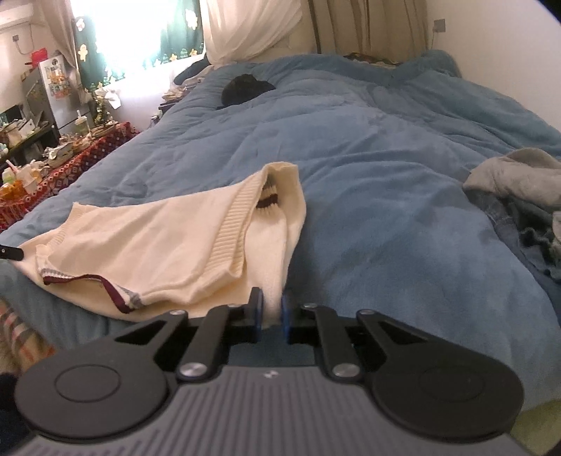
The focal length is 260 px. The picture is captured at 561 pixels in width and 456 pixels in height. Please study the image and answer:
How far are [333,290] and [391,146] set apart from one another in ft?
0.906

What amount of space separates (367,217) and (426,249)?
63 mm

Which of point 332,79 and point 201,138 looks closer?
point 201,138

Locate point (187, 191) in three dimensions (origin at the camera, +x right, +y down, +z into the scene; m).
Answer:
(-0.137, -0.068, 0.412)

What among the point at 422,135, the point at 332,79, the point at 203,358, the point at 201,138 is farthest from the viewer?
the point at 332,79

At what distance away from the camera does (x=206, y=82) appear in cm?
138.4

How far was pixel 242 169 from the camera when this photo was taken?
1.365ft

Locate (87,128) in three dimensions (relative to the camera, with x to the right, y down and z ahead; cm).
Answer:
(-121.1, -69.0, 130.1)

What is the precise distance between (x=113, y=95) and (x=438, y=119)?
2685mm

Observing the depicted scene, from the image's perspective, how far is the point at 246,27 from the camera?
140.9 cm

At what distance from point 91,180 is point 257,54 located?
1533 mm

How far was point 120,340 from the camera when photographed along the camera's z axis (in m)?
0.066

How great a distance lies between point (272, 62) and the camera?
4.366 feet

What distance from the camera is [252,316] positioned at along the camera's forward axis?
3.87 inches

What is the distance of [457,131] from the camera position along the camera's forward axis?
59.2 cm

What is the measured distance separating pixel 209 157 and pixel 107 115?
245.0 cm

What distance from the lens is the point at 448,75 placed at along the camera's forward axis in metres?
0.885

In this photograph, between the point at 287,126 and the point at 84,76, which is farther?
the point at 84,76

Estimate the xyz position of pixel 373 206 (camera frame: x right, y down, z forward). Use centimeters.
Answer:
(9.8, -2.5, 23.5)

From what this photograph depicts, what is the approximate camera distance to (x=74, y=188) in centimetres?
54.2

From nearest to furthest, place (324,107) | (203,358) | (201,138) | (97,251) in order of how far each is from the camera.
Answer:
1. (203,358)
2. (97,251)
3. (324,107)
4. (201,138)

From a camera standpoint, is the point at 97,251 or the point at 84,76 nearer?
the point at 97,251

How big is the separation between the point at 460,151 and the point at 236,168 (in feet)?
1.428
